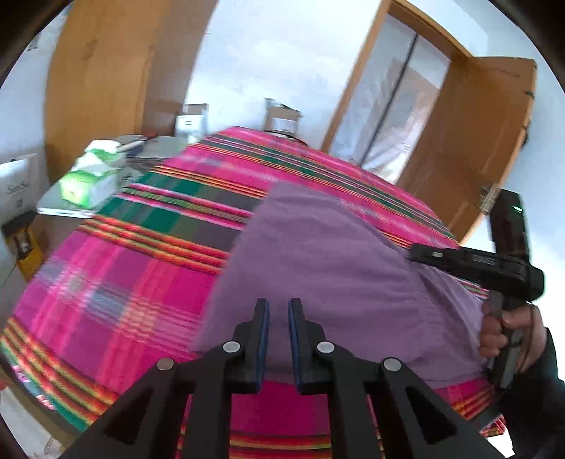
Is pixel (193, 314) further back in the scene than pixel (301, 145)?
No
Is pixel (403, 91) further back in the scene than pixel (251, 271)?
Yes
Is pixel (398, 290) further back in the scene than pixel (124, 347)?
Yes
Depth to pixel (162, 124), please. Use cm.
91 cm, roughly.
Using depth, how far is pixel (403, 91) from pixel (398, 290)? Use cm.
189 cm or so.
How far would I have to move to get from pixel (162, 124) to pixel (124, 347) in a straight line? Use cm.
I'd say 122 cm.
